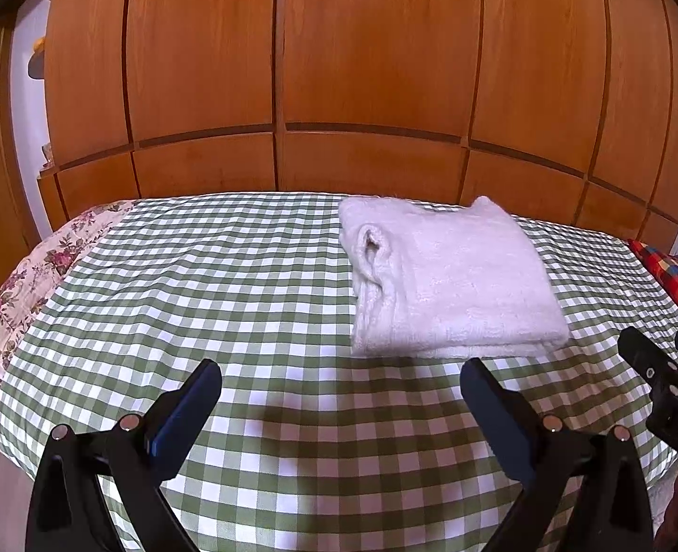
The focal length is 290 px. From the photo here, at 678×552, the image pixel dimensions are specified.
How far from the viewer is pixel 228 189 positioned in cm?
61.5

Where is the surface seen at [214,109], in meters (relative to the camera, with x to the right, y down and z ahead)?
(-0.261, -0.351, 0.502)

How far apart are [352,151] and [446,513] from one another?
0.597m

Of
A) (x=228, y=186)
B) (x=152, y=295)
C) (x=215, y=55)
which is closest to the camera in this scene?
(x=152, y=295)

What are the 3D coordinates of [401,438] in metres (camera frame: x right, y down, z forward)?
(0.048, 0.124, 0.195)

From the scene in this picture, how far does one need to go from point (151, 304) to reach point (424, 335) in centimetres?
30.2

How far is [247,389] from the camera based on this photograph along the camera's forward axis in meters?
0.231

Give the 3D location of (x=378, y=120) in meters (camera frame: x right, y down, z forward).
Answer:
(0.080, -0.310, 0.522)

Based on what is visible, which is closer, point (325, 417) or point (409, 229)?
point (325, 417)

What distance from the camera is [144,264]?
37.8 cm

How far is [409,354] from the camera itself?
257 mm

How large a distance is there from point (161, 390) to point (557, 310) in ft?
1.300

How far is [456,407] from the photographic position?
0.216 m

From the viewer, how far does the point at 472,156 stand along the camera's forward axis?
0.548m

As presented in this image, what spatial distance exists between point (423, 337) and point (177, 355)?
23.7 cm

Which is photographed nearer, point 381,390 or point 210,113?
point 381,390

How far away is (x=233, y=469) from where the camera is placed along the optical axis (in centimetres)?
16.9

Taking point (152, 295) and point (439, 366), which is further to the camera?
point (152, 295)

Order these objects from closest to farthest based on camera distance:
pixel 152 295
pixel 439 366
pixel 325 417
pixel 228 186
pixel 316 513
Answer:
1. pixel 316 513
2. pixel 325 417
3. pixel 439 366
4. pixel 152 295
5. pixel 228 186

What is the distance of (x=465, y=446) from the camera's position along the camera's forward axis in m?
0.185

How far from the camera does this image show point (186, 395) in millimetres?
81

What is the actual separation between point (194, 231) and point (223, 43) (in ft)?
1.281

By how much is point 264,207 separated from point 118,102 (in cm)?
49.8
